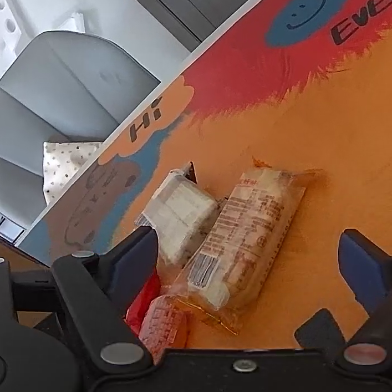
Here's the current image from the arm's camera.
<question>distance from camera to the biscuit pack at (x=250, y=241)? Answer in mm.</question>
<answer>Around 208 millimetres.</answer>
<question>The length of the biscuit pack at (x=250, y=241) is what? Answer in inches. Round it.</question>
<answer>About 3 inches.</answer>
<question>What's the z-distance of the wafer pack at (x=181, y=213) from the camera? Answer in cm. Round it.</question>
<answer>That's 26 centimetres.</answer>
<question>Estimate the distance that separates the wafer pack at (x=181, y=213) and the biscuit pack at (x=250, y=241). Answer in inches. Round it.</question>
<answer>I'd say 3 inches.</answer>
